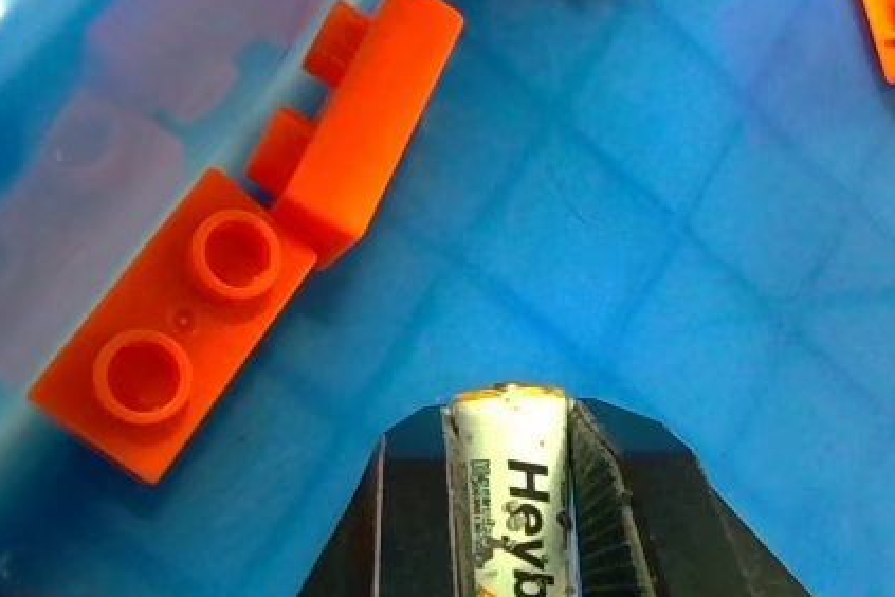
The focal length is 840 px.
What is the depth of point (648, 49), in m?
0.135
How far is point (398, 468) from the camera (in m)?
0.086
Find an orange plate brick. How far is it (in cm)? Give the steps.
Pixel: (134, 382)
Edges: (89, 441), (267, 218)
Size in the image = sqrt((267 - 89)^2 + (441 - 218)^2) = 285 px
Physical size ≈ 3.1 cm
Depth = focal length * physical size / size in the image = 840 * 3.1 / 285 = 9.1 cm
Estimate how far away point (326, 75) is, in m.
0.107
